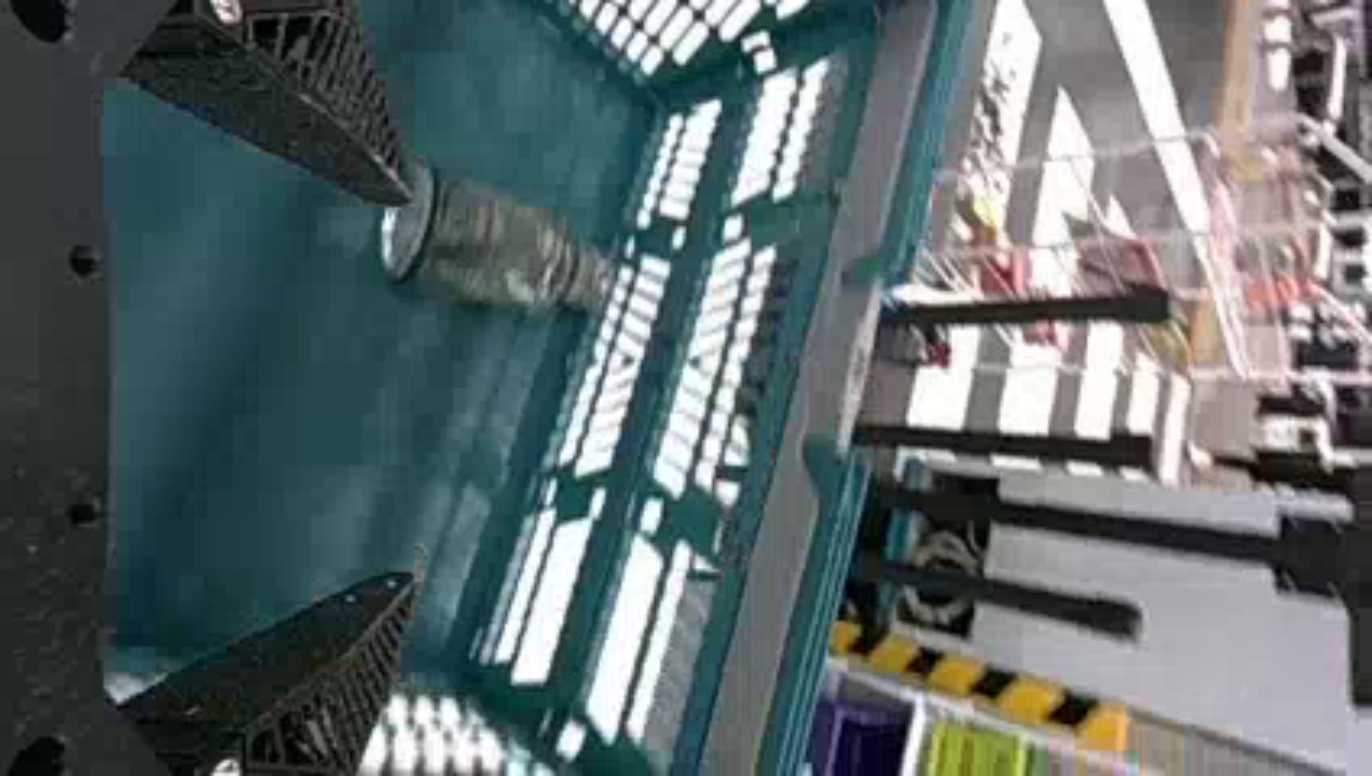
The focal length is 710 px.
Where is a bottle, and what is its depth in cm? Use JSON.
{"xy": [499, 250], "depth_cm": 40.2}
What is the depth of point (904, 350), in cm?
232.2
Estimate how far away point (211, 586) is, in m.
0.338
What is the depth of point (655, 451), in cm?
38.5
